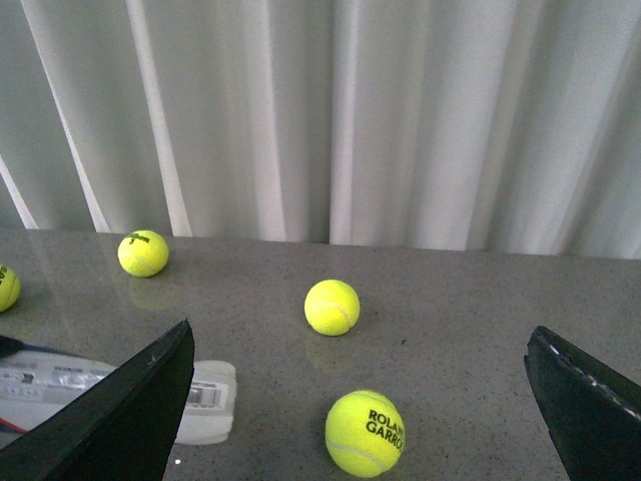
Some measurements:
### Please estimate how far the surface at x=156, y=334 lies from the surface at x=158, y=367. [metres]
It's about 0.457 m.

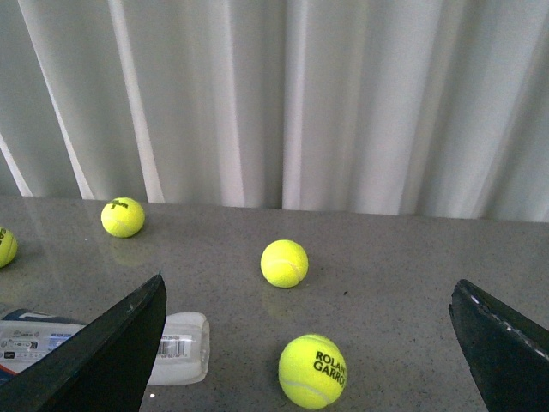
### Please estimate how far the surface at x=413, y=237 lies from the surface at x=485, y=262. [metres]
It's about 0.117 m.

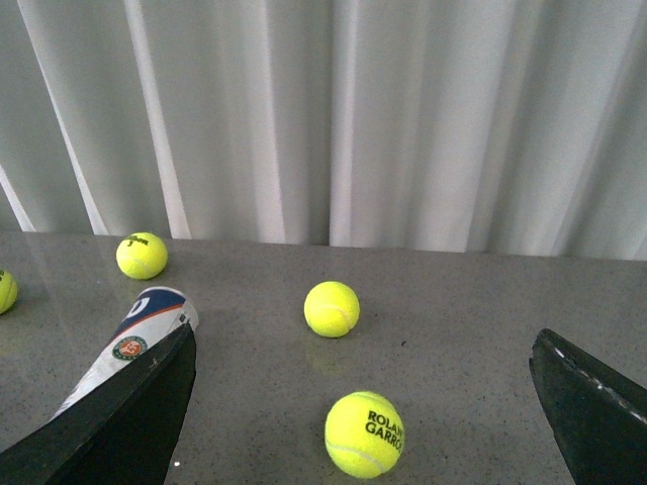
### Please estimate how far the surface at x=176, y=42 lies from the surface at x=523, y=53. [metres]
It's about 0.471 m.

